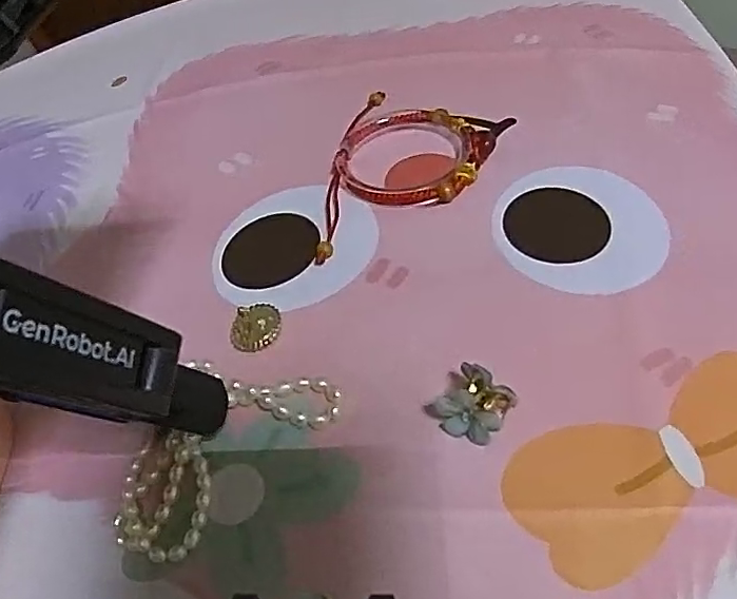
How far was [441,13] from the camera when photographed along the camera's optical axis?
1.210 ft

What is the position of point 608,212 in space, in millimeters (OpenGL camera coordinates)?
(93, 37, -240)

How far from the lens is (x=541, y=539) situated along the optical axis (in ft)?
0.548

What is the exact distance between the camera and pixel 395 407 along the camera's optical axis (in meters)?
0.203

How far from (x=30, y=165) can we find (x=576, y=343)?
0.340 m

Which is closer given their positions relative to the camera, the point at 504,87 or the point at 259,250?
the point at 259,250

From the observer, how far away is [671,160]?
0.254 metres

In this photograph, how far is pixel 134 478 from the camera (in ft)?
0.672

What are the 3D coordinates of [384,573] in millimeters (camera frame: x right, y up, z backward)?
(5, -76, -169)

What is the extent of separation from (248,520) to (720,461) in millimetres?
147

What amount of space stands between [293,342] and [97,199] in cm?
16.1

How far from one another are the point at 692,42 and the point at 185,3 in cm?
36.7

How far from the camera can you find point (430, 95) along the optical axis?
12.22 inches

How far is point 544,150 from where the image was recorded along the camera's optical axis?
0.270 metres

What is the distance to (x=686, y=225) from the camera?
230 millimetres

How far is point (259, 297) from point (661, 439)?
0.152 metres

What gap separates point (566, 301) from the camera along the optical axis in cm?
21.7

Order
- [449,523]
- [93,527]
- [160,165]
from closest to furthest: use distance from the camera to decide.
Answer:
[449,523]
[93,527]
[160,165]

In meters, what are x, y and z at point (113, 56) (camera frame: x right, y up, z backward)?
(-0.183, 0.193, -0.439)

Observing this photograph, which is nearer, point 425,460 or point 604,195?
point 425,460

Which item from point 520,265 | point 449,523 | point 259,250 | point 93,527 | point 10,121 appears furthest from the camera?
point 10,121

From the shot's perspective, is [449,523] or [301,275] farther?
[301,275]

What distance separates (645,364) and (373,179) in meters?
0.138
